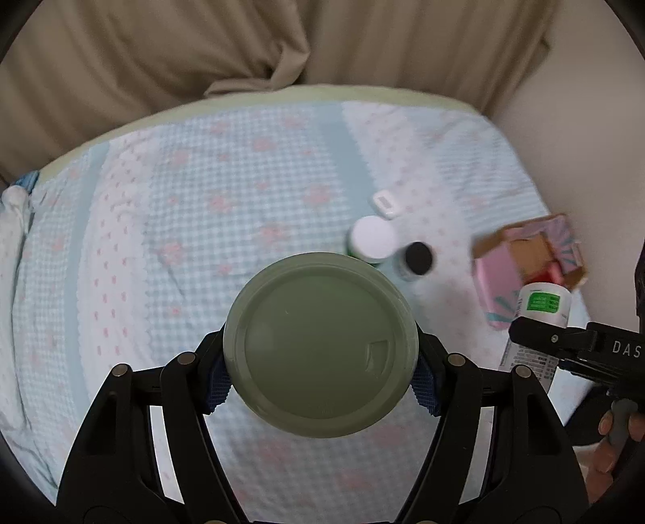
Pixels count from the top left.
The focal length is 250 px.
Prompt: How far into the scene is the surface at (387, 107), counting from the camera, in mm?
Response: Around 584 millimetres.

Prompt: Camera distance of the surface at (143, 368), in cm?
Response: 27.9 centimetres.

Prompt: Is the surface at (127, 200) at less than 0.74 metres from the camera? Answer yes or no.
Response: Yes.

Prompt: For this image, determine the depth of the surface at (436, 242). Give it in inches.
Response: 17.1 inches from the camera.

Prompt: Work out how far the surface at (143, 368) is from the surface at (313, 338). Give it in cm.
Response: Estimated: 36.6 centimetres.

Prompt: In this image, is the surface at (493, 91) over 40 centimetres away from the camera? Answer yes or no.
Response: Yes.

